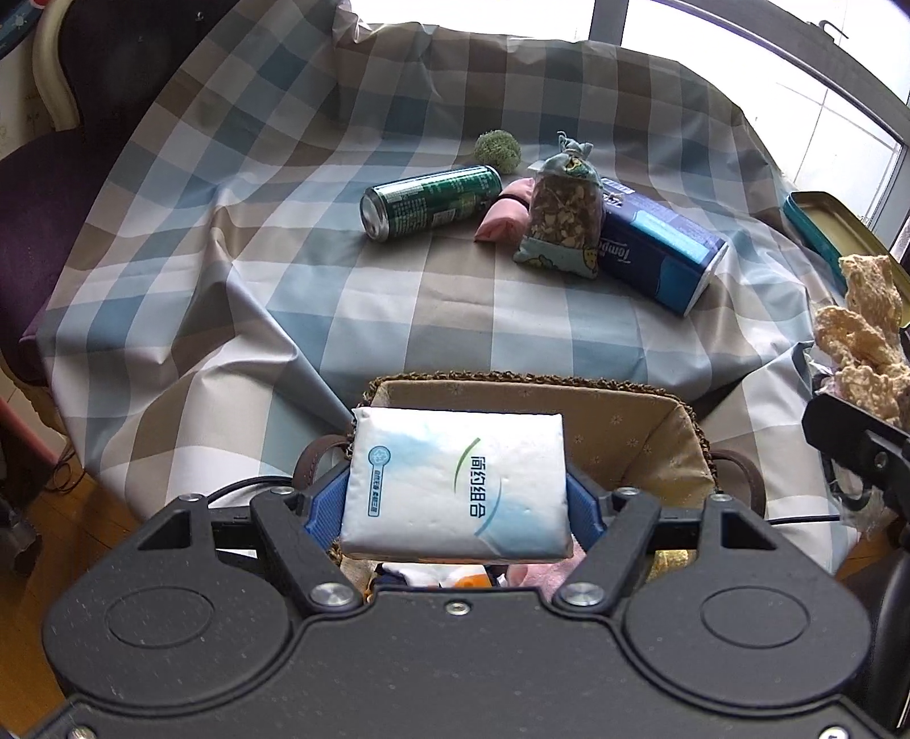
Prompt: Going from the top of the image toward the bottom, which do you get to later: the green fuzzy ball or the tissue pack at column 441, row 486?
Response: The tissue pack

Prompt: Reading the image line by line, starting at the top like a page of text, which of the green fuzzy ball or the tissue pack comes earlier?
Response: The green fuzzy ball

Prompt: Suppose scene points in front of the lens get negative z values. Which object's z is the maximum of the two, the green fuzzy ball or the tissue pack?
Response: The tissue pack

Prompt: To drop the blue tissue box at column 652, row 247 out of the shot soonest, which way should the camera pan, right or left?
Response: Left

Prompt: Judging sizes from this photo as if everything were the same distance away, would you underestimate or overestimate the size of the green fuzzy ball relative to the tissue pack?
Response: Underestimate

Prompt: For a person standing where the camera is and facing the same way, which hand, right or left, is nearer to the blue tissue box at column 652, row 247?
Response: Right

